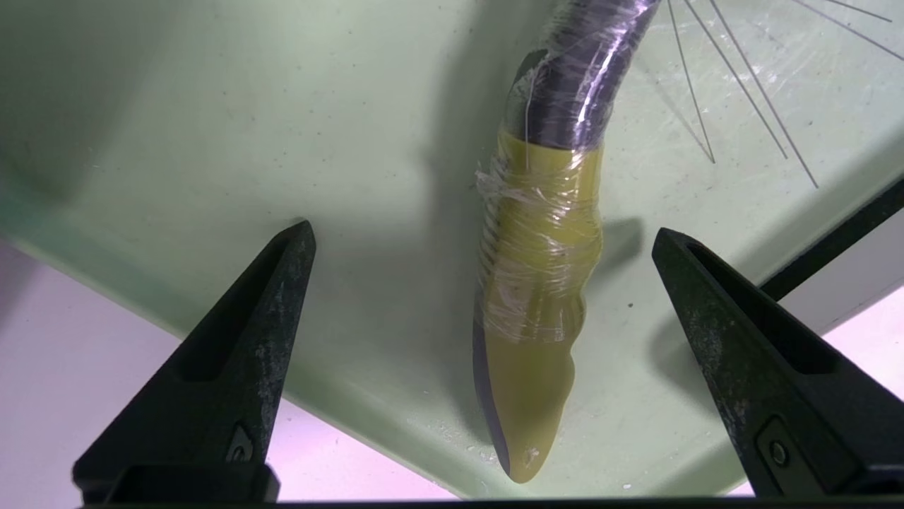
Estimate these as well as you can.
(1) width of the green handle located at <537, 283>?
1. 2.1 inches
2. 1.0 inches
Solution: 2
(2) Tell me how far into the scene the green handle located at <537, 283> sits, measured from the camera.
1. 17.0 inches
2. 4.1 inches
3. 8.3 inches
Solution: 2
